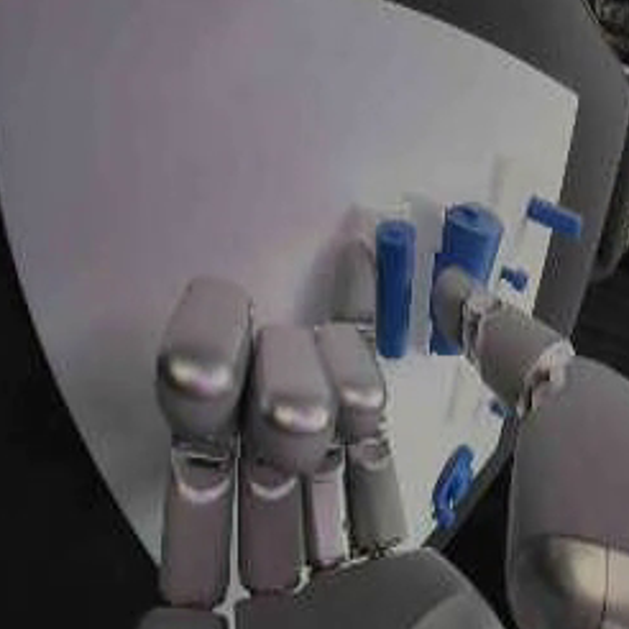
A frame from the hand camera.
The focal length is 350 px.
**what depth is the spot at pixel (484,57) at
Answer in meters. Just the number.**
0.144

**Tell me the distance from the viewpoint to the spot at pixel (320,98). Answer in meters. Just the number.**
0.108

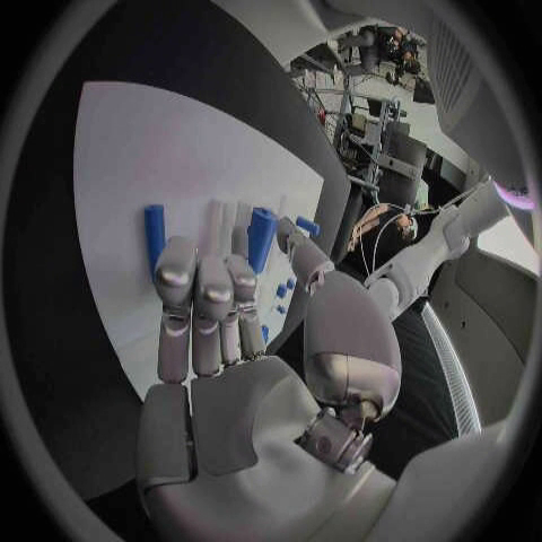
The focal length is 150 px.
**what depth is the spot at pixel (338,246) at
Answer in meters. Just the number.**
1.373

**Tell me the distance from the viewpoint to the spot at pixel (387,299). Answer in meters. Just the number.**
0.271

